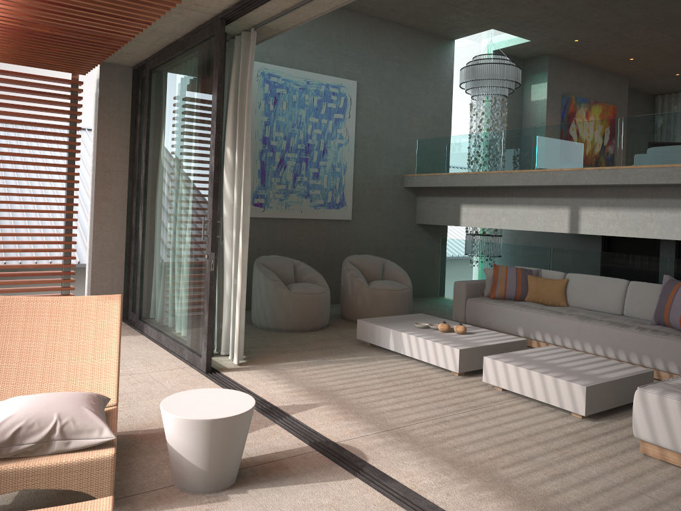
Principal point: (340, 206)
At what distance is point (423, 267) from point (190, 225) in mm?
5163

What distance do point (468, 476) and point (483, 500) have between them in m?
0.25

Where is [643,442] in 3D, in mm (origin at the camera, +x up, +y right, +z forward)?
(-1393, 1789, 3470)

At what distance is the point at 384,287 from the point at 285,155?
2282 millimetres

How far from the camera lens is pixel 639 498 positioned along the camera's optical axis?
9.63 ft

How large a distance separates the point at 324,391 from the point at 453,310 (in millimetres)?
3010

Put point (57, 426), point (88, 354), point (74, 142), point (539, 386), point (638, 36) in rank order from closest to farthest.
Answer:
point (57, 426), point (88, 354), point (539, 386), point (74, 142), point (638, 36)

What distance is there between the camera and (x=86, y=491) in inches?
101

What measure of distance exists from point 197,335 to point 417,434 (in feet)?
7.21

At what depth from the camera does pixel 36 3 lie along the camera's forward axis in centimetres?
423

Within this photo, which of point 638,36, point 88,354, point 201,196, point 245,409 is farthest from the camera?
point 638,36

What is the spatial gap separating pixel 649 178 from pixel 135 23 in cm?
518

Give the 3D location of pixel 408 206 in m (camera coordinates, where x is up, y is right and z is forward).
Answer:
(-0.01, 1.08, 9.35)

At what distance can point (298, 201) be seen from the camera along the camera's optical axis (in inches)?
321

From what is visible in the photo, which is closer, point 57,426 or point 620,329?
point 57,426

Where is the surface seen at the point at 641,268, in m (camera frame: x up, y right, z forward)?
(-0.74, 3.56, 6.95)

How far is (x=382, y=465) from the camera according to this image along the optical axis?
3.20m

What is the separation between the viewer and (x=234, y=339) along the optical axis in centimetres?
523

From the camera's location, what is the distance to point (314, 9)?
183 inches

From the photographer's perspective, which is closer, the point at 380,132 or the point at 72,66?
the point at 72,66

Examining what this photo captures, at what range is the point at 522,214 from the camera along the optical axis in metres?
7.76

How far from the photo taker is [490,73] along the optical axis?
9555 mm

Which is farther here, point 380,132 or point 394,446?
point 380,132
